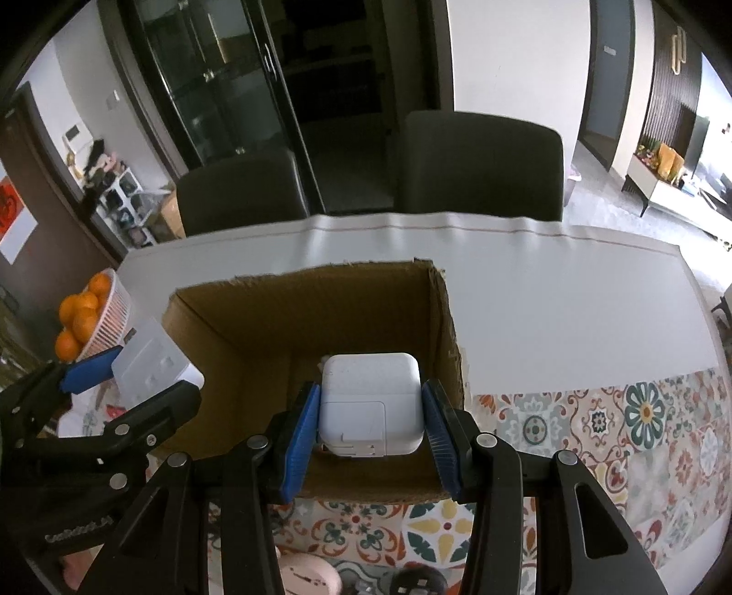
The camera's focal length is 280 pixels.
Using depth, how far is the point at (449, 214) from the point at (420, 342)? 25.6 cm
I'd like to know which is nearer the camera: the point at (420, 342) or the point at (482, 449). the point at (482, 449)
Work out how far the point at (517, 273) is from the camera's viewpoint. 35.5 cm
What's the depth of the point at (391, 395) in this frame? 10.8 cm
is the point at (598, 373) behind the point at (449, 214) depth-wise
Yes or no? no
